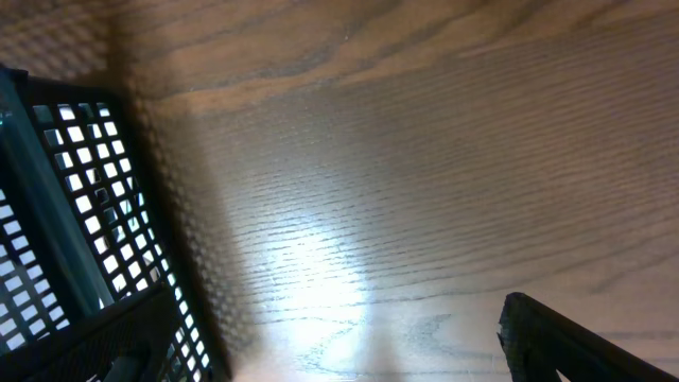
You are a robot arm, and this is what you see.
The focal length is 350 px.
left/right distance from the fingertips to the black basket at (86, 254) I'd say 13.0 cm left.
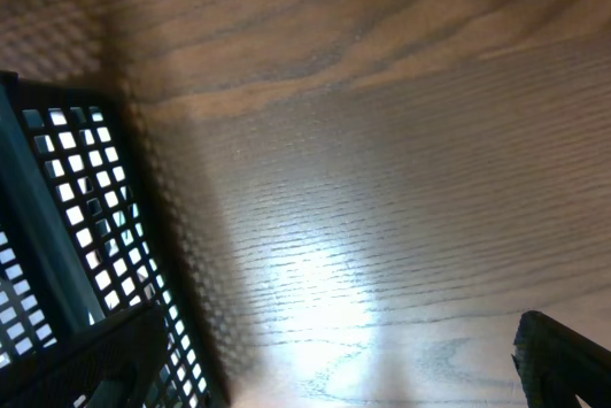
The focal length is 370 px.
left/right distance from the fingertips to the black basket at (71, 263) I'd say 12.7 cm left.
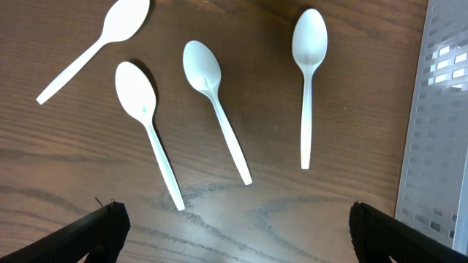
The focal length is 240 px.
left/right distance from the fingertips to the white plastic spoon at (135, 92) I'd say 10.7 cm left.
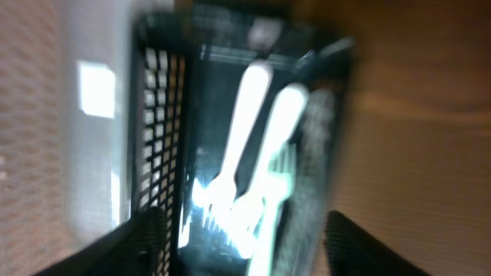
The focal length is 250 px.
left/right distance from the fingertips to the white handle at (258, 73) I'd say 1.2 cm right.
